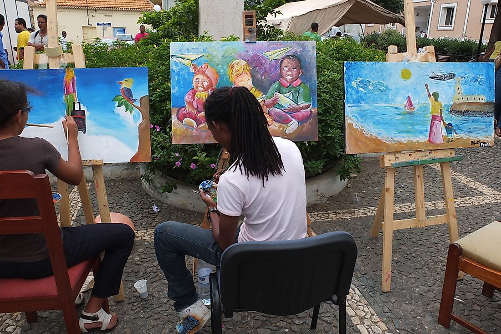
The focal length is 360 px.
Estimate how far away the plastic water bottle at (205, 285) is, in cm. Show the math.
Edges: (205, 262), (204, 304)
Actual size ≈ 27.5 cm
Size in pixels = √((205 − 204)² + (304 − 262)²) = 42 px
Distance = focal length × actual size / size in pixels = 360 × 27.5 / 42 = 235.7 cm
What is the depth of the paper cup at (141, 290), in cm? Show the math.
Edges: (141, 279), (141, 298)
Actual size ≈ 12.4 cm
Size in pixels = 298 − 279 = 19 px
Distance = focal length × actual size / size in pixels = 360 × 12.4 / 19 = 234.9 cm
